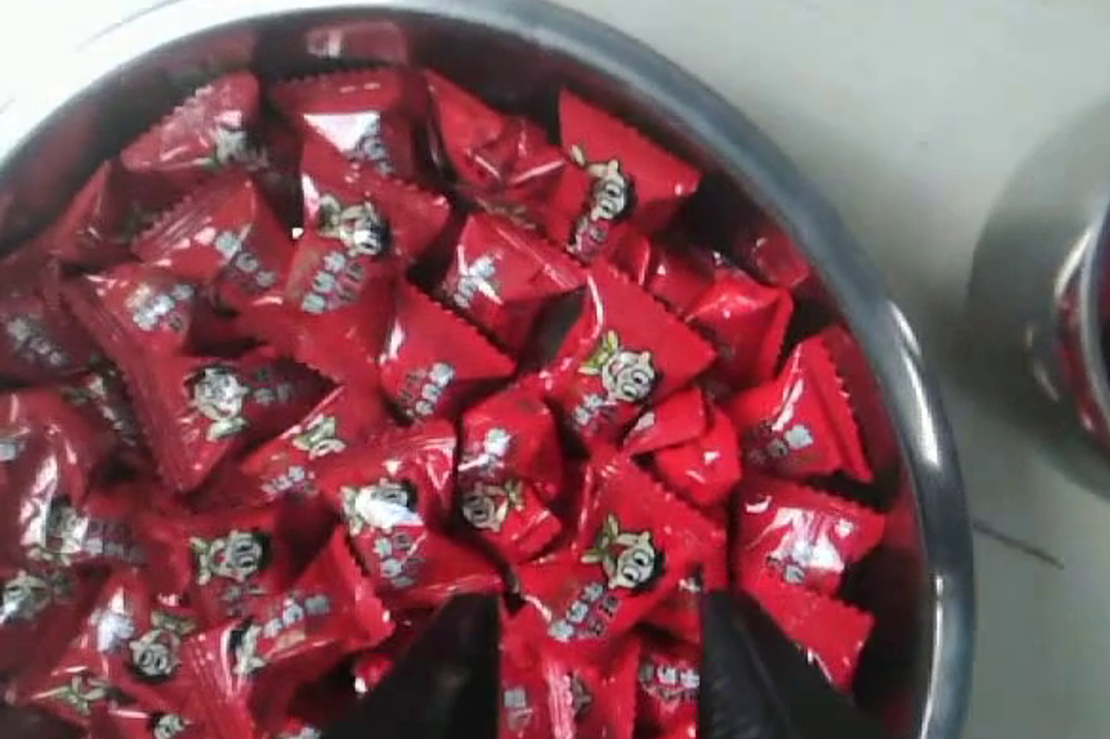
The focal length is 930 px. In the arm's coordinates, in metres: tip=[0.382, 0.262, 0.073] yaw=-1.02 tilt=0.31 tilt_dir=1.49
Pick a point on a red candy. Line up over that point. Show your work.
Red candy: pixel (801, 534)
Where the gripper would land: (678, 518)
Gap right in the image ≈ 0.023 m
Gap up in the image ≈ -0.002 m
Image right, in the arm's axes = (cos(yaw), sin(yaw)) = (cos(-1.02), sin(-1.02)) = (0.523, -0.852)
Image up, in the arm's axes = (-sin(yaw), cos(yaw)) = (0.852, 0.523)
Move = gap right × image right + gap up × image up = 0.023 × (0.523, -0.852) + (-0.002) × (0.852, 0.523) = (0.010, -0.021) m
Target = tip + move = (0.382, 0.262) + (0.010, -0.021) = (0.392, 0.241) m
Distance to move = √(0.010² + (-0.021)²) = 0.023 m
Lined up before the move (within 0.02 m)? 0.023 ≥ 0.02, so no
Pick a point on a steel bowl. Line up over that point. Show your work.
Steel bowl: pixel (508, 44)
Where the gripper would land: (678, 518)
Gap right in the image ≈ -0.032 m
Gap up in the image ≈ 0.087 m
Image right, in the arm's axes = (cos(yaw), sin(yaw)) = (cos(-1.02), sin(-1.02)) = (0.523, -0.852)
Image up, in the arm's axes = (-sin(yaw), cos(yaw)) = (0.852, 0.523)
Move = gap right × image right + gap up × image up = -0.032 × (0.523, -0.852) + 0.087 × (0.852, 0.523) = (0.057, 0.073) m
Target = tip + move = (0.382, 0.262) + (0.057, 0.073) = (0.439, 0.335) m
Distance to move = √(0.057² + 0.073²) = 0.093 m
Lined up before the move (within 0.02 m)? 0.093 ≥ 0.02, so no
